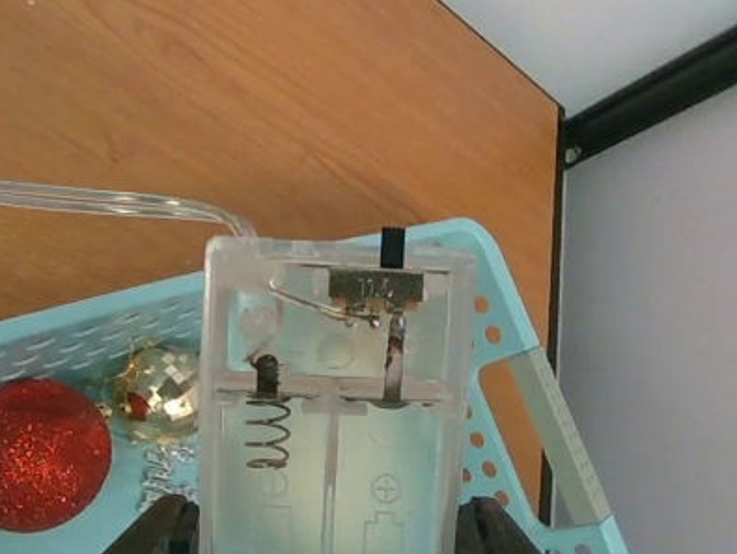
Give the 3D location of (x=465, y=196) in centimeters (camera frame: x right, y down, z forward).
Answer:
(6.3, -5.2, 48.2)

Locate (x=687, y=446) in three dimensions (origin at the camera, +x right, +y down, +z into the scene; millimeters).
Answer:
(194, 103, 456)

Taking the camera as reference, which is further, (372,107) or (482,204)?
(482,204)

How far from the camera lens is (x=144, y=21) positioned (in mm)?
356

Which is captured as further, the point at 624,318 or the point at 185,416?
the point at 624,318

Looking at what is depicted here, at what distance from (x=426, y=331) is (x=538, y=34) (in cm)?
55.2

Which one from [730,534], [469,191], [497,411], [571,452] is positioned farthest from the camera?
[469,191]

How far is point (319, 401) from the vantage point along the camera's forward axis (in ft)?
0.29

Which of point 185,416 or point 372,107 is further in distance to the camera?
point 372,107

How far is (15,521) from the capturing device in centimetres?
21.6

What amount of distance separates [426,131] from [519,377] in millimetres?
201

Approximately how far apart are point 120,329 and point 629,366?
388mm

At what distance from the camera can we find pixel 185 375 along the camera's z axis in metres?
0.27

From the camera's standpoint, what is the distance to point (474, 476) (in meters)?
0.36

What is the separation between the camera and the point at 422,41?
50.9 centimetres

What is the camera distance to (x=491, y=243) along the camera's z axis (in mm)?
339

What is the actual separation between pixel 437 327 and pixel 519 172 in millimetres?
462

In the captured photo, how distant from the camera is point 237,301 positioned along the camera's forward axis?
0.09 meters

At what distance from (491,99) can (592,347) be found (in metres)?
0.20

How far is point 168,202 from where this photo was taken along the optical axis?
32.7cm

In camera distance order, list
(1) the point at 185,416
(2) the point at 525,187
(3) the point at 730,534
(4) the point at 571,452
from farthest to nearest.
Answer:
(2) the point at 525,187 → (3) the point at 730,534 → (4) the point at 571,452 → (1) the point at 185,416

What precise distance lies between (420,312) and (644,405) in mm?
446

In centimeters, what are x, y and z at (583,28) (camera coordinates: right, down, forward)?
(16.6, -19.3, 57.8)
